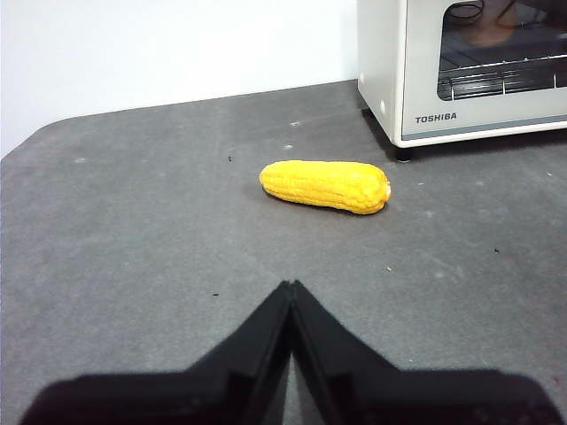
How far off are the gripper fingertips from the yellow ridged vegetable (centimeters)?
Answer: About 25.3 centimeters straight-line.
